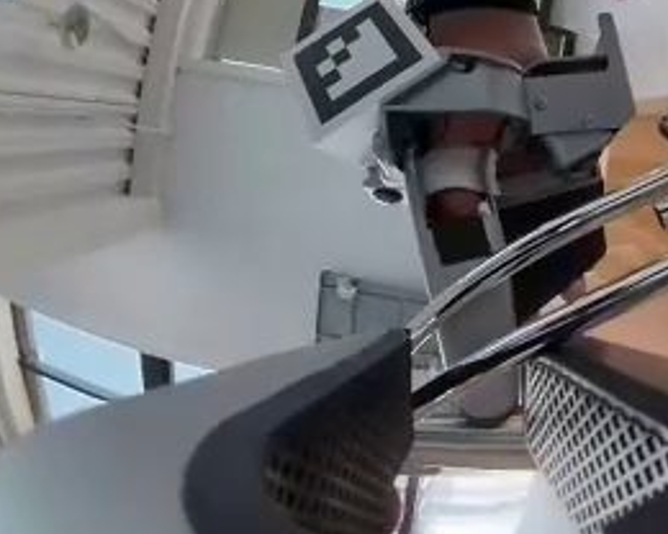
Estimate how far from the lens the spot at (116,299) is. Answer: 343cm
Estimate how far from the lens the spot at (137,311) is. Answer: 343cm
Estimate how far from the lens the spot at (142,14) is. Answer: 242cm
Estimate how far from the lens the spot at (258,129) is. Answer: 280cm
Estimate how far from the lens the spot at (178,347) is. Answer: 347cm
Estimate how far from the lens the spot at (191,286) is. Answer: 326cm
